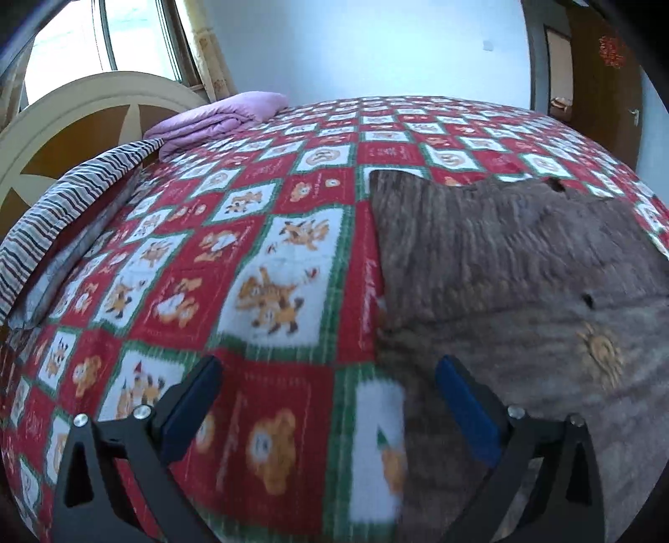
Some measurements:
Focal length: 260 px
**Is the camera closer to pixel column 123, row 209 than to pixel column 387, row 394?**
No

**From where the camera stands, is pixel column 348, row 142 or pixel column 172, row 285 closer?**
Pixel column 172, row 285

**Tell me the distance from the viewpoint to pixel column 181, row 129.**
0.707 meters

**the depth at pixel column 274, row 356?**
0.143 meters

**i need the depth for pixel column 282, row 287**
0.180 meters

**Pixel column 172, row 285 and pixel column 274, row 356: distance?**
0.138 meters

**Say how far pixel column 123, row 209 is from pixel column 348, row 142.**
0.531 meters

